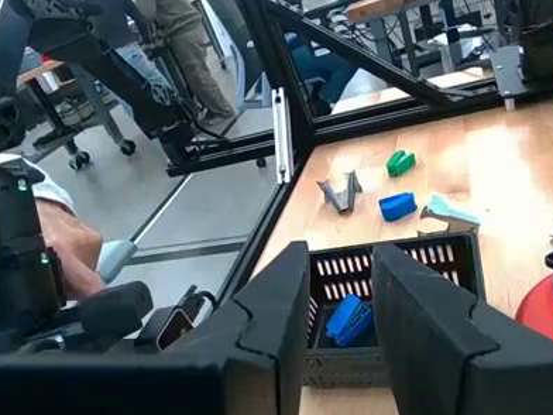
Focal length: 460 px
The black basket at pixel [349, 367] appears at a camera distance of 30.3cm.
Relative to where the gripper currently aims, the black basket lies 2.1cm to the right and 16.4cm down.
